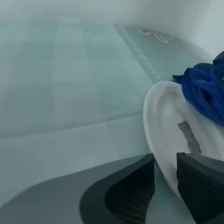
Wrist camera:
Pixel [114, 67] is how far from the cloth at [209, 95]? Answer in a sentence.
In the real scene, the cloth at [209, 95] and pixel [114, 67] are separated by 0.150 m, point to point.

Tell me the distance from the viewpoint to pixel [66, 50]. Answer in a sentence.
As far as I can tell, pixel [66, 50] is 0.203 m from the camera.

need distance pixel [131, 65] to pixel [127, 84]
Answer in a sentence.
The estimated distance from pixel [127, 84] to pixel [131, 65] is 0.054 m.

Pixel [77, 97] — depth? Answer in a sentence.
Along the camera's viewing axis, pixel [77, 97] is 0.157 m out.

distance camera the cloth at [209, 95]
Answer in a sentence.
The cloth at [209, 95] lies at roughly 0.128 m from the camera.

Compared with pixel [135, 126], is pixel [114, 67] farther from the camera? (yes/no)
Yes

